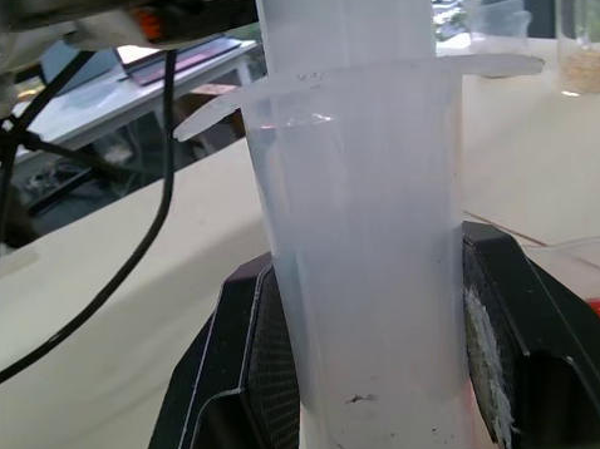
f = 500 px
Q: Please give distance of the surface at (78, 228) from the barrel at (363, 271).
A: about 52.6 centimetres
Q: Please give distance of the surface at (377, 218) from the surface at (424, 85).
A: about 2.1 centimetres
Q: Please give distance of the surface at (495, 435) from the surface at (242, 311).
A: about 4.1 centimetres
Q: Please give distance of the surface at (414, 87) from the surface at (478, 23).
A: about 55.4 centimetres
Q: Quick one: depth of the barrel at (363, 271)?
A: about 7.8 centimetres
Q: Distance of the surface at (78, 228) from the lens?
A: about 54.2 centimetres
